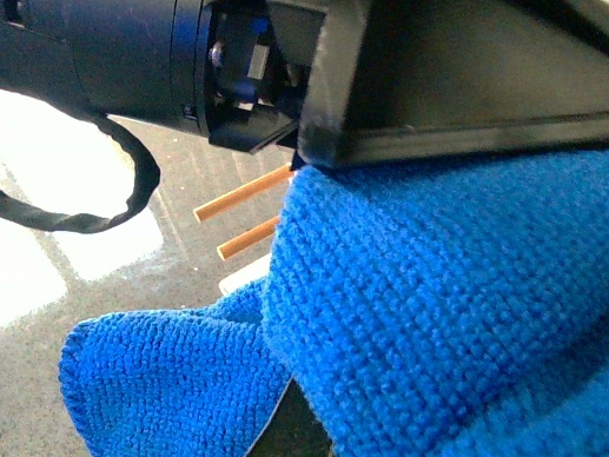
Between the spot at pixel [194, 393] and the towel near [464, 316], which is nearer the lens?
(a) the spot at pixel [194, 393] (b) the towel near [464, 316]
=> b
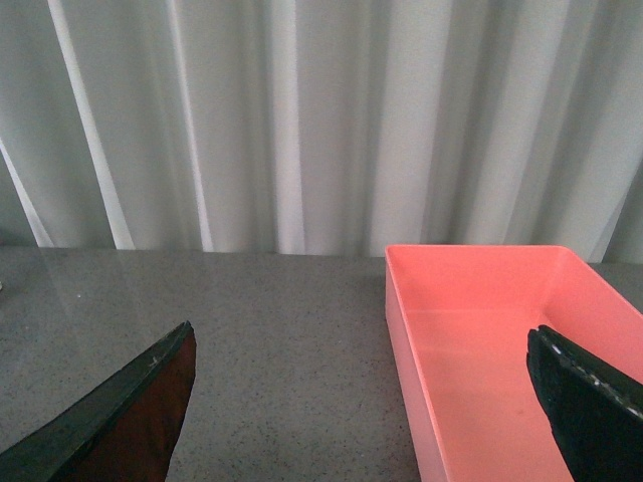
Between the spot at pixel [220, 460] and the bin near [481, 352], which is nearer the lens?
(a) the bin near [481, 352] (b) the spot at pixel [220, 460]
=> b
